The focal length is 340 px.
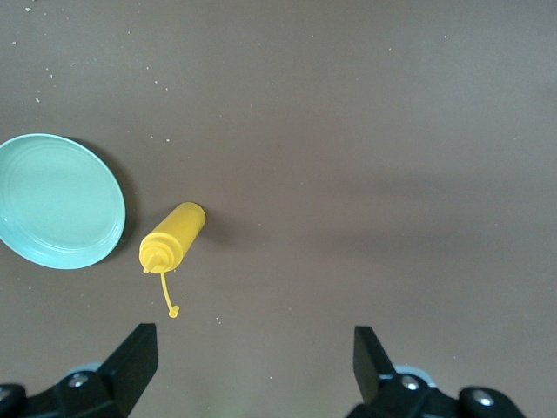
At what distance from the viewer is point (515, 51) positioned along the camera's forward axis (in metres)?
0.441

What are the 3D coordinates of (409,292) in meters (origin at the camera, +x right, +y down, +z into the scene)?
(0.209, 0.132, 0.545)

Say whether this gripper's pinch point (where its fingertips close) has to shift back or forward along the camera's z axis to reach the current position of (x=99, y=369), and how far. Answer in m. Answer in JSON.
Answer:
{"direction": "back", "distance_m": 0.048}

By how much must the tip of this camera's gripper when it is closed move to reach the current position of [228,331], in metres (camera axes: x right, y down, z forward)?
(-0.077, 0.143, 0.400)

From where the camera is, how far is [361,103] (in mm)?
457

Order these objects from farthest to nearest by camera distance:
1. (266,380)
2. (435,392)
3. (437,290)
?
(266,380) > (437,290) > (435,392)

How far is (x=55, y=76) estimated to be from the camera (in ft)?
1.453

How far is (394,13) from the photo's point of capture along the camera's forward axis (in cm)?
42.6

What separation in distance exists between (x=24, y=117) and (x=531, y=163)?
0.718m

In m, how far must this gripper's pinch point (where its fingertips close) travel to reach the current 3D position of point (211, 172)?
0.350

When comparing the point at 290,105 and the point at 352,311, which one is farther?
the point at 352,311

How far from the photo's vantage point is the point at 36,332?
561 mm

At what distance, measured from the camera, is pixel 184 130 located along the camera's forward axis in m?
0.465

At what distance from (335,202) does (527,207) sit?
293mm

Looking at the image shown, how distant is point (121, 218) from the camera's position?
19.04 inches

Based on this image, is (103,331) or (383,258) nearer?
(383,258)

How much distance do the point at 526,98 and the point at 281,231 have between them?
387 millimetres

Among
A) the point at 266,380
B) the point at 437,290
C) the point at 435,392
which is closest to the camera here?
the point at 435,392

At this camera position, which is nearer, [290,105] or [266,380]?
[290,105]

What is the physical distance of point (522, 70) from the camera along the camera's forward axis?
0.448 m

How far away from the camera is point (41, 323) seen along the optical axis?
55.6 cm

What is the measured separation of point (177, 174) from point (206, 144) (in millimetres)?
62

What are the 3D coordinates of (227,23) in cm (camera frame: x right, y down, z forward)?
(-6.8, -23.9, 42.7)

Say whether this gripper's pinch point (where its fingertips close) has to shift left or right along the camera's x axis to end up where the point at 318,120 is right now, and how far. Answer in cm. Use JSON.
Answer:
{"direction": "right", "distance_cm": 6.2}

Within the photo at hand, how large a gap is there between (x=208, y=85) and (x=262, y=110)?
0.078 metres

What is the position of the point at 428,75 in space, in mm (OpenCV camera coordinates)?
(198, -181, 448)

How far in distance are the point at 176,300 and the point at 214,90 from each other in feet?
1.085
